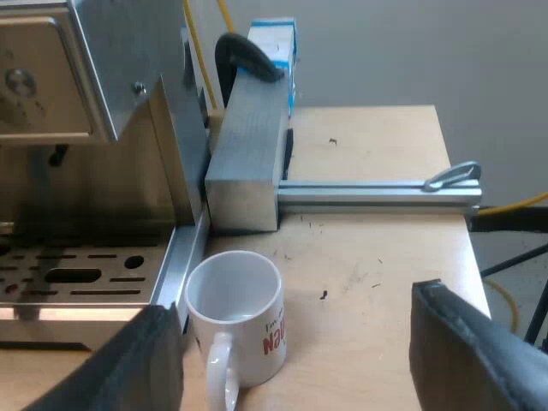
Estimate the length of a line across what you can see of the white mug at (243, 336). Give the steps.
Actual size ~ 11.9 cm
Opposite edges: (224, 253), (255, 384)
Size in pixels = sqrt((255 - 224)**2 + (384 - 253)**2) = 135 px
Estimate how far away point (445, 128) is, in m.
1.45
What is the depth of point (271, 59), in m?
0.79
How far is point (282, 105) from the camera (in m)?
0.70
